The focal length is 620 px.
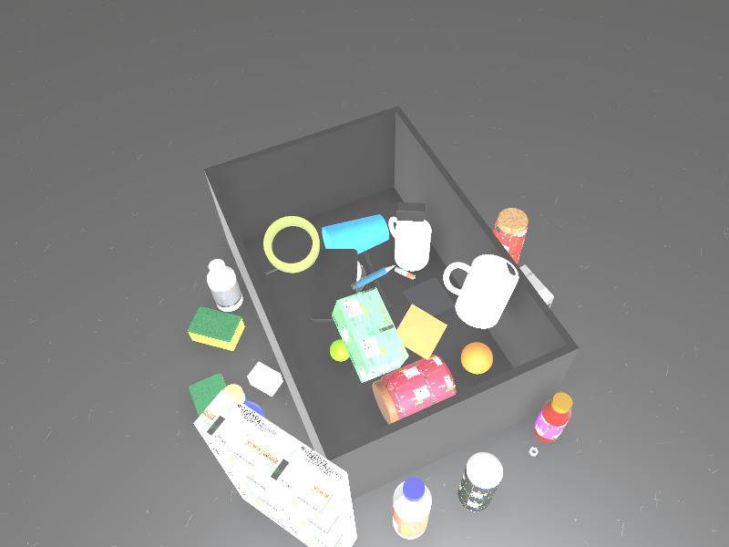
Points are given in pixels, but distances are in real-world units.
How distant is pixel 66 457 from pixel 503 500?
0.740m

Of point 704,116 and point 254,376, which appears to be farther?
point 704,116

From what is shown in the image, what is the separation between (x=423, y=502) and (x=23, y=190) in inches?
45.46

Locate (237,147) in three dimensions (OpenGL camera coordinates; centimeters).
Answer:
(-30.5, 30.3, -149.8)

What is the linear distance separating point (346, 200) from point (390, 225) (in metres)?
0.141

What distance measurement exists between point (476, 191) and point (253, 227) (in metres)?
0.497

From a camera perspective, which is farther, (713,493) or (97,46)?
(97,46)

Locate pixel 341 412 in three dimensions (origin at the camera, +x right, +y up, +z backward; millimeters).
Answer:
(-41, -245, -1098)

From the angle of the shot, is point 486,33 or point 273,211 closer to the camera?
point 273,211

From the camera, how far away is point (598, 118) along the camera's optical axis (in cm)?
152.4

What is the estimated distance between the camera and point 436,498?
1012 mm

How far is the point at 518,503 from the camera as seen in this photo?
100.4 cm

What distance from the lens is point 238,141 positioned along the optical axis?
4.950 ft

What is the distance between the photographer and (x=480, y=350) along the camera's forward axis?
1.099 meters

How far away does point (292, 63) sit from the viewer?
1680mm

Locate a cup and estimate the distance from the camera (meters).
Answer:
[356,233], 1.178 meters

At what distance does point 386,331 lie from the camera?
990 millimetres

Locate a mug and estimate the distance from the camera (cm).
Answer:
[408, 252], 122.0 cm

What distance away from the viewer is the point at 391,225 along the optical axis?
128.1 cm

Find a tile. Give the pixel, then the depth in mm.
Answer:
(420, 331), 1080 mm
